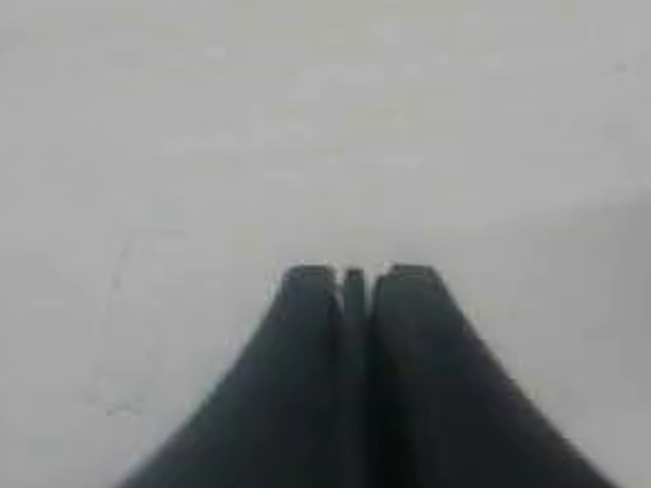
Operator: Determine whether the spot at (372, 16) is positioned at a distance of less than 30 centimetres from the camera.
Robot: No.
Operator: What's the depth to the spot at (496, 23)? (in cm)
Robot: 50.8 centimetres.
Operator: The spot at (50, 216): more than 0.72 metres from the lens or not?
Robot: No.
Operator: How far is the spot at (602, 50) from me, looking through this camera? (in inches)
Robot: 18.8 inches.
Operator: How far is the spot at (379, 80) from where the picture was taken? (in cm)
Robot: 49.0 centimetres.
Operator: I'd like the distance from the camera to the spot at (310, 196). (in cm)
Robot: 44.2 centimetres.
